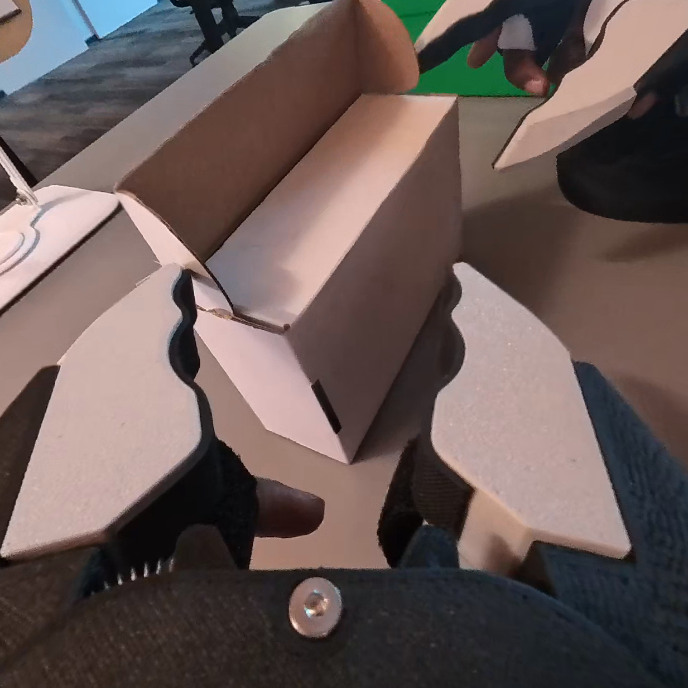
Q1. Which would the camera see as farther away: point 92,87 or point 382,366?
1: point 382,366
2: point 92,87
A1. 2: point 92,87

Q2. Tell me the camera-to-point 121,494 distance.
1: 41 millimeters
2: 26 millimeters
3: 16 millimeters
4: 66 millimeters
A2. 4: 66 millimeters

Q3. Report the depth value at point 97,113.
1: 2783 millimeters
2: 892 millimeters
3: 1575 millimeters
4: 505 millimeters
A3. 1: 2783 millimeters

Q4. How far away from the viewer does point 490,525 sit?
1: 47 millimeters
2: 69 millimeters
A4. 2: 69 millimeters

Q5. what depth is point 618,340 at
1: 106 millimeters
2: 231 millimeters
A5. 2: 231 millimeters

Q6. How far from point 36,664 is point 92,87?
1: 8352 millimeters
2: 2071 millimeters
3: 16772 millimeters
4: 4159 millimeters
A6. 4: 4159 millimeters

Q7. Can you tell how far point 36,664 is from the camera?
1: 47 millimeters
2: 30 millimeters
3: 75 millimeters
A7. 1: 47 millimeters

